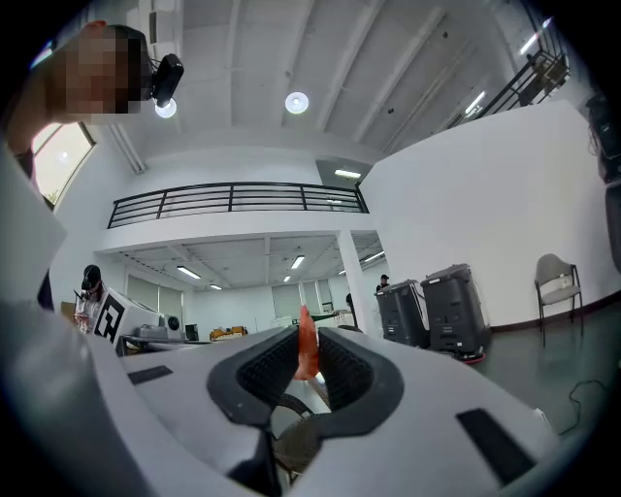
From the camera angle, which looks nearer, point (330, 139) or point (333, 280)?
point (330, 139)

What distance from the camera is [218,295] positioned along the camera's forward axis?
526.9cm

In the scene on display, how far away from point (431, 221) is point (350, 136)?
4541 millimetres

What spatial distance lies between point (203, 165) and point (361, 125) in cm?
509.7

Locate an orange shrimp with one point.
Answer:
(306, 346)

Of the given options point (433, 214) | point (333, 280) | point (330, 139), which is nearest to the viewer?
point (433, 214)

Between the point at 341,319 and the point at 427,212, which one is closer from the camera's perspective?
the point at 427,212

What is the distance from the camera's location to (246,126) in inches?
126.22

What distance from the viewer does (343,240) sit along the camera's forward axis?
8.936 ft

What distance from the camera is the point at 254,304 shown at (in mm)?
5645

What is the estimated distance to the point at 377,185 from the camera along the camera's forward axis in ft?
9.50

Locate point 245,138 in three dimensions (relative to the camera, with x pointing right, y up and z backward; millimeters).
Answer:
(-1693, 2976, -3034)

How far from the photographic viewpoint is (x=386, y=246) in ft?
9.33

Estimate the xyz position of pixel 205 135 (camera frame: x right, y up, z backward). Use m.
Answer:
(-2.724, 3.053, -2.687)

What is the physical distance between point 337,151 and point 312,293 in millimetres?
5741

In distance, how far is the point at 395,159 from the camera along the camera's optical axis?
92.25 inches

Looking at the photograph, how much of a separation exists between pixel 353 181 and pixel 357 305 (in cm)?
516.4

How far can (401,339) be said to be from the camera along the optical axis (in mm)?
1657
